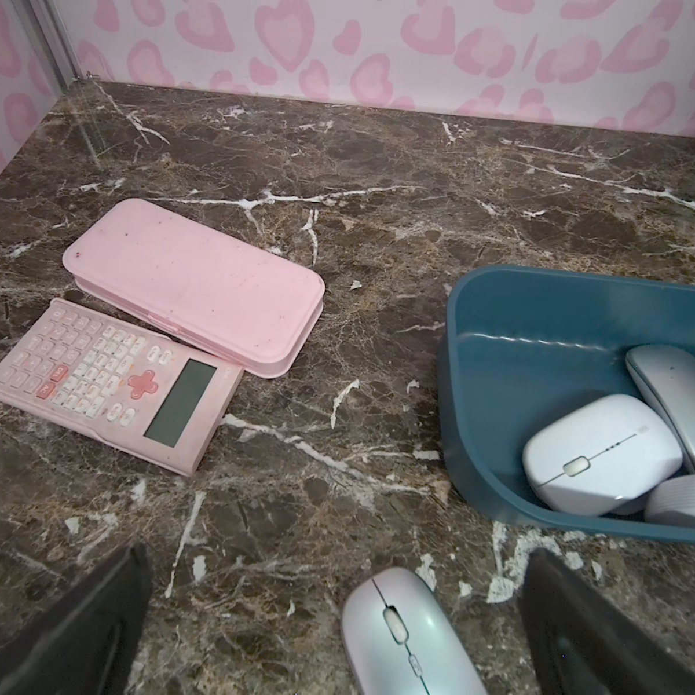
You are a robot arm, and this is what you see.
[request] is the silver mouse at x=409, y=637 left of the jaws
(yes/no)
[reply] no
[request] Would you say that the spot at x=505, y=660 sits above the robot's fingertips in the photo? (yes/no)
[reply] no
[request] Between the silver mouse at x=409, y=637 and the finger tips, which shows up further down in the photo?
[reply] the silver mouse at x=409, y=637
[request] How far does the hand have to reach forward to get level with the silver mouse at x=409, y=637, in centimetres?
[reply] approximately 5.3cm
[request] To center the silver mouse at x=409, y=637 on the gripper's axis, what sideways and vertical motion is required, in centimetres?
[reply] 4.0cm right, then 12.7cm down
